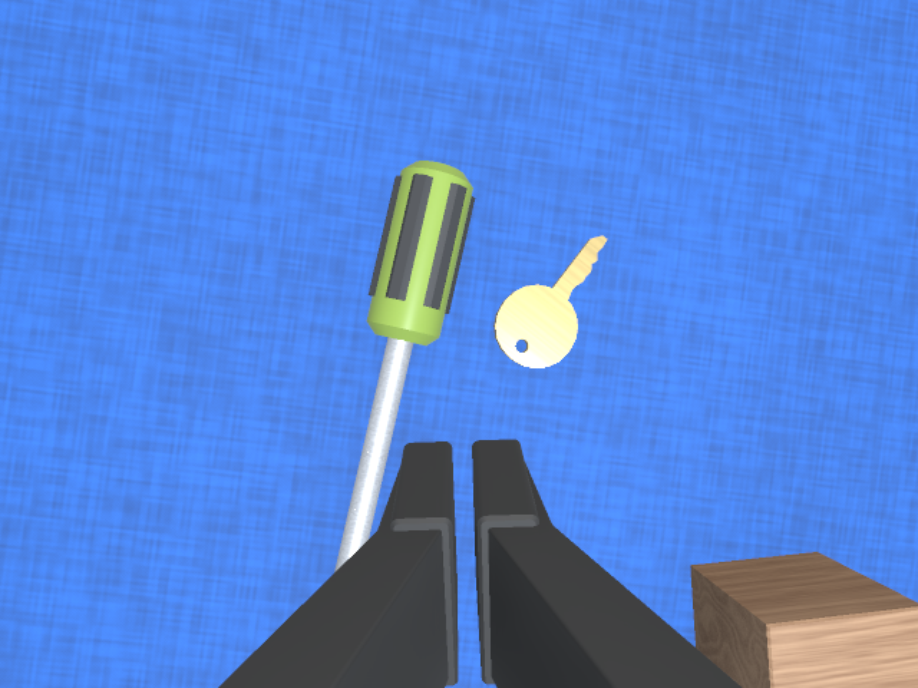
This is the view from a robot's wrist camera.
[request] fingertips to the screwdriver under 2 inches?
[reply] no
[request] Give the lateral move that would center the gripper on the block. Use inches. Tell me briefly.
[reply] I'd say 3.2 inches right.
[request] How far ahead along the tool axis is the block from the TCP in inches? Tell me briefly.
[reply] Still 1.2 inches.
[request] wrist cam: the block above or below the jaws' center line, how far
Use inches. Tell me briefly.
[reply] 1.9 inches down in the tool frame.
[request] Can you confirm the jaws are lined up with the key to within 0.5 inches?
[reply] no
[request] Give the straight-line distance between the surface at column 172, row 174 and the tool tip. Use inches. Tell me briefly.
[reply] Roughly 5.2 inches.
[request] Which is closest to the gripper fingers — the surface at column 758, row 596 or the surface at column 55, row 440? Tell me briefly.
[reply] closer: the surface at column 758, row 596
